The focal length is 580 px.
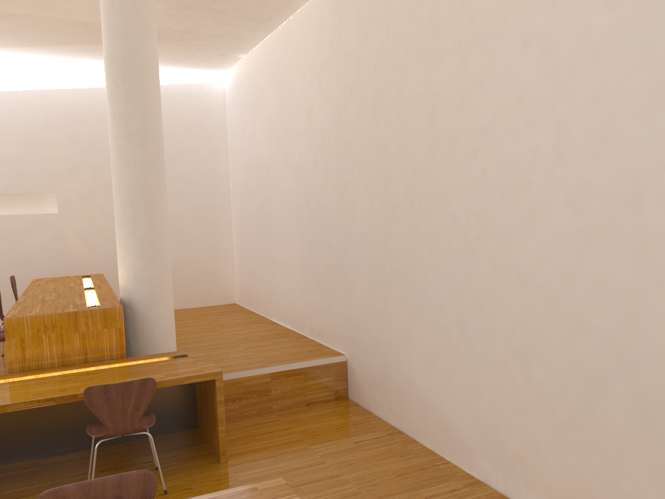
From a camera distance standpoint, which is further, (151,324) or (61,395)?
(151,324)

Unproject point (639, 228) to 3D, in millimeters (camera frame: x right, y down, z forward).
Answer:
(1227, -84, 2299)

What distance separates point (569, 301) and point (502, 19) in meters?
1.45

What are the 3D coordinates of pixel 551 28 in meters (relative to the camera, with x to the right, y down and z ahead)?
(1.01, -1.02, 2.65)

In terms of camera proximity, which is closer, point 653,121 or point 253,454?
point 653,121

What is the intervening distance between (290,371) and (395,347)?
1.02 m

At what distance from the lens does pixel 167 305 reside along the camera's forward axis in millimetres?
4790

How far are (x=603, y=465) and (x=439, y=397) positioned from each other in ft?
4.11

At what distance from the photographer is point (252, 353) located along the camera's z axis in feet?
16.9

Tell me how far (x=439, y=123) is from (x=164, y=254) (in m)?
2.53

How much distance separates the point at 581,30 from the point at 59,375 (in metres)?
3.62

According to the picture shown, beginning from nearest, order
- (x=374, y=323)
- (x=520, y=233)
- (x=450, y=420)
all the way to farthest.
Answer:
(x=520, y=233) → (x=450, y=420) → (x=374, y=323)

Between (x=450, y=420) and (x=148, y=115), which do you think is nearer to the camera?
(x=450, y=420)

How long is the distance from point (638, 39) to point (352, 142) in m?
2.54

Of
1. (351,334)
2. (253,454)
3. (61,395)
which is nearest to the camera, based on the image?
(61,395)

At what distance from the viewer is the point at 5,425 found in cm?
386

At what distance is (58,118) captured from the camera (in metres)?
7.25

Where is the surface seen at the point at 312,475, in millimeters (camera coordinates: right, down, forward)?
(-121, 1373, 3505)

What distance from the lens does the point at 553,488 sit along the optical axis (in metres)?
2.82

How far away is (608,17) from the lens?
7.76ft

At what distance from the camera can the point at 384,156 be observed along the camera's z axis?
413 centimetres

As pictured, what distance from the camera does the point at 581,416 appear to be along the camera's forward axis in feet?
8.64

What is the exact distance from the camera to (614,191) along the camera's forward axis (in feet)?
7.86
